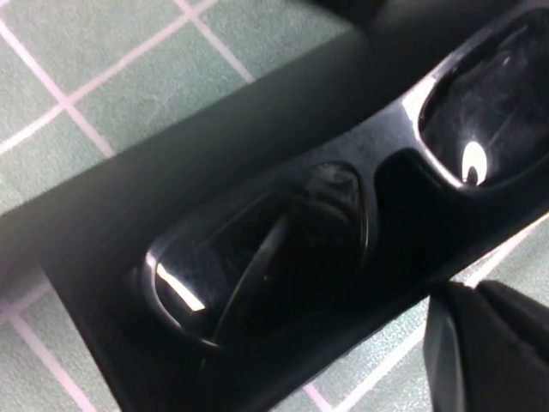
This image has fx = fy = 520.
Query: How far is point (x=64, y=366) from where the picture was taken? Roughly is fine.
Result: The range from the camera to point (x=64, y=366) is 5 inches.
Query: How far back from the lens is point (x=529, y=269)? Roughly is fine.
Result: The distance between the lens and point (x=529, y=269) is 6 inches.
Query: Measure the straight-line distance from point (x=147, y=50) to point (x=529, y=269). Roughly is fine.
Result: The 3D distance between point (x=147, y=50) and point (x=529, y=269) comes to 5 inches.
Query: Is point (x=533, y=248) out past 10 inches from the camera? (Y/N)
Result: N
Query: Give me the depth of point (x=28, y=70). Roughly is fine.
Result: The camera sees point (x=28, y=70) at a depth of 6 inches.
Query: Determine whether point (x=109, y=24) is located at a distance greater than 5 inches from the camera. (Y/N)
Result: Y
Query: distance camera point (x=147, y=50)
Roughly is fine.
Result: In camera coordinates, point (x=147, y=50) has a depth of 6 inches.
